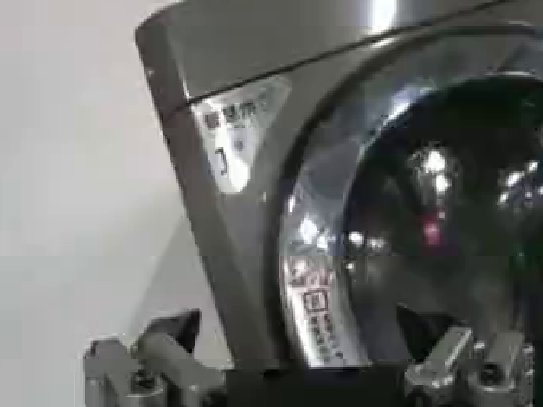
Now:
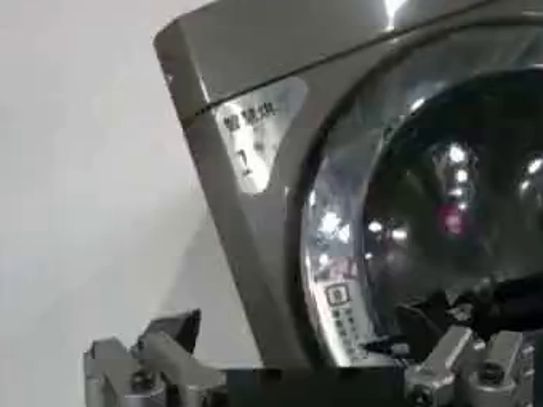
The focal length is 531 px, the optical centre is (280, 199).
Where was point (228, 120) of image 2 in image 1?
[208, 118]
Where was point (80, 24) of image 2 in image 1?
[63, 20]
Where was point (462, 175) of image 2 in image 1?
[442, 183]
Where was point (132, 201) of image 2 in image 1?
[108, 201]
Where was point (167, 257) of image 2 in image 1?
[142, 260]
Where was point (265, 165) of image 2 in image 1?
[244, 165]
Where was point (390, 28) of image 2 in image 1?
[377, 30]
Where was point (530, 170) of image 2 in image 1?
[510, 182]
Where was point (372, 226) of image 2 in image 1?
[352, 232]
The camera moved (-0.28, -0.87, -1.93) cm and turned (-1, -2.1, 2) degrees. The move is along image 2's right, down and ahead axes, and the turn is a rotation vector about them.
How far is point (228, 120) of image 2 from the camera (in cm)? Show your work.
In image 1: (208, 118)
Lens distortion: small
Corrected for the turn = (208, 118) rotated by (1, 2.1, -2) degrees = (225, 111)
Disparity in y = 111 − 120 = -9 px, too small to triangulate
Depth ≈ 66.1 cm
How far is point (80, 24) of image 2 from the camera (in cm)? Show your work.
In image 1: (63, 20)
Lens distortion: small
Corrected for the turn = (63, 20) rotated by (1, 2.1, -2) degrees = (78, 20)
Disparity in y = 20 − 24 = -4 px, too small to triangulate
Depth ≈ 160.9 cm
